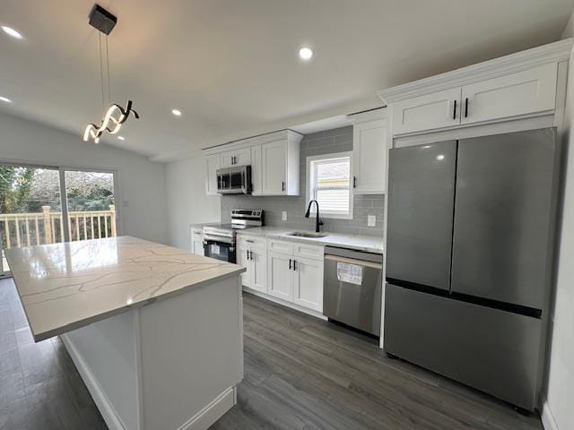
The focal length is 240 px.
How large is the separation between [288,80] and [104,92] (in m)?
2.59

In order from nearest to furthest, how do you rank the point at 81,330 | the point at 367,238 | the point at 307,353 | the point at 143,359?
1. the point at 143,359
2. the point at 81,330
3. the point at 307,353
4. the point at 367,238

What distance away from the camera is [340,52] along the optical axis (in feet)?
6.36

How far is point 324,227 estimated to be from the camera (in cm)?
327

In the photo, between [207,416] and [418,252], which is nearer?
[207,416]

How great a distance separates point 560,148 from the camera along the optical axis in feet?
4.70

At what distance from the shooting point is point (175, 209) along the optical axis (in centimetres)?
606

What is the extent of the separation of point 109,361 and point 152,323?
52 centimetres

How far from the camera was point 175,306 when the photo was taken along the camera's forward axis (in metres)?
1.24

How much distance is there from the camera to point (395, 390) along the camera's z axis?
1.72m

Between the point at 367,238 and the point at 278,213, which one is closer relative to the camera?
the point at 367,238

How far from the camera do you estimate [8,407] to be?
5.16 feet

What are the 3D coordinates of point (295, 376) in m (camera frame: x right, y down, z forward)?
(0.07, 1.25, 1.85)

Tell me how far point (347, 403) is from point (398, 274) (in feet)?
3.25

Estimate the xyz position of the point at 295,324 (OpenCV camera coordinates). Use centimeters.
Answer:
(9, 119, 261)

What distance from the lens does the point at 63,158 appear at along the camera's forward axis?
4.70 metres

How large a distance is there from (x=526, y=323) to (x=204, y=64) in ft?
10.7

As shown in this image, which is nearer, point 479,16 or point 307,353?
point 479,16

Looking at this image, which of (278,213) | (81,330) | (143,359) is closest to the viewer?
(143,359)

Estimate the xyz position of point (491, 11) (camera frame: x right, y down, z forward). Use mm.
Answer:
(1233, -1233, 1450)

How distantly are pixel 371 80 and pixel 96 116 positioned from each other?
428cm

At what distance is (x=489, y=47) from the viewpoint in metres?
1.70

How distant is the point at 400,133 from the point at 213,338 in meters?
2.02
